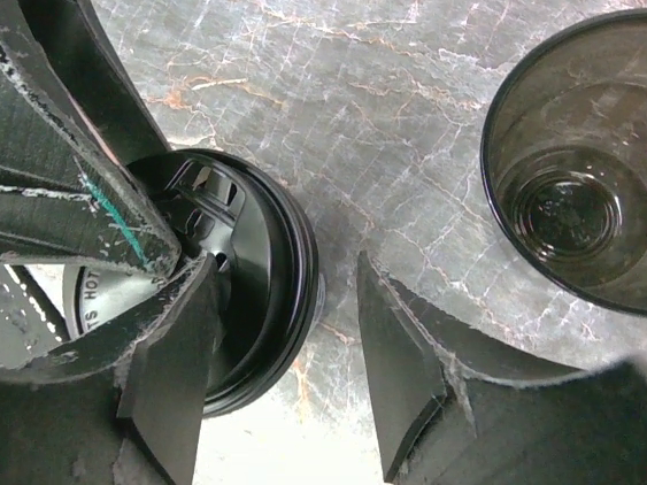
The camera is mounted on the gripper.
Question: Tell me whether the black cup is left or right of the end effector.
Answer: The black cup is positioned to the gripper's right.

Question: With 4.4 in more along my pointing direction, would I still be short of the black cup? (yes/no)
Answer: no

